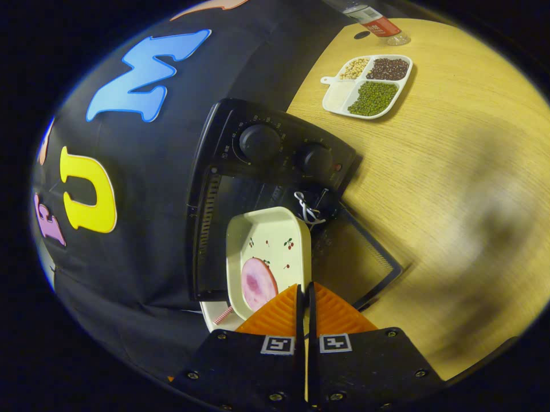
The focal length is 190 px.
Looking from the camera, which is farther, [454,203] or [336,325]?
[454,203]

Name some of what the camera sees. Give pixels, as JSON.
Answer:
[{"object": "cream tray", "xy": [272, 246]}]

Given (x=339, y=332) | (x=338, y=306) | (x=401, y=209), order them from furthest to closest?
(x=401, y=209) → (x=338, y=306) → (x=339, y=332)

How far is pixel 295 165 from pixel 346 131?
12.9 centimetres

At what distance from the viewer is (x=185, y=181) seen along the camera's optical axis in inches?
18.63

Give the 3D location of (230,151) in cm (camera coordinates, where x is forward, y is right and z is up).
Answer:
(16.3, -4.3, 5.8)

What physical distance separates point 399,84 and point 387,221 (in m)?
0.203

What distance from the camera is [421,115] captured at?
5.13 inches

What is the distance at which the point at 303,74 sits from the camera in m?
0.369

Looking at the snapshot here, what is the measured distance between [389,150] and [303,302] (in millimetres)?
204

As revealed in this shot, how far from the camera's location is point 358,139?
223mm

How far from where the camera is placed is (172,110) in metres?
0.345

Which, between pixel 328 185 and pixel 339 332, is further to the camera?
pixel 328 185

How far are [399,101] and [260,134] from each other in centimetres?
18.3

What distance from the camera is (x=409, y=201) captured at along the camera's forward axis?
6.06 inches

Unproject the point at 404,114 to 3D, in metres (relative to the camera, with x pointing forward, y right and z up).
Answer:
(0.152, 0.147, 0.127)

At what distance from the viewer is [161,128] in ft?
1.193

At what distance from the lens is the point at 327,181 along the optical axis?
22.0cm
